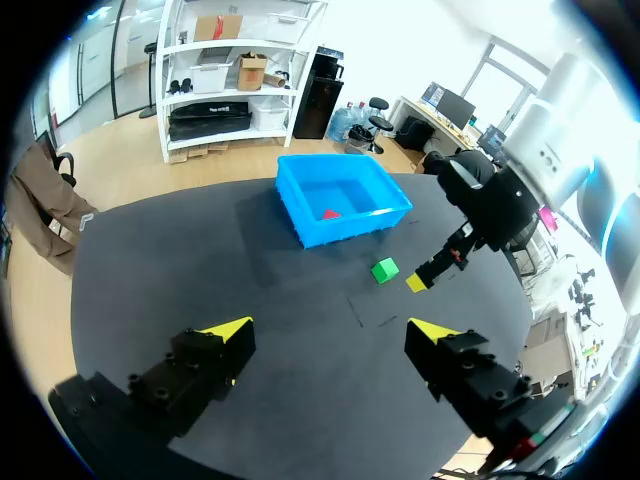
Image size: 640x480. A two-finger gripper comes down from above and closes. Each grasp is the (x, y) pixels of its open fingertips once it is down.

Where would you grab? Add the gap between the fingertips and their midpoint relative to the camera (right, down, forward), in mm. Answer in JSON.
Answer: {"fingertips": [[369, 264], [395, 282]], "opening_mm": 56, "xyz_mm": [91, 50, 354]}

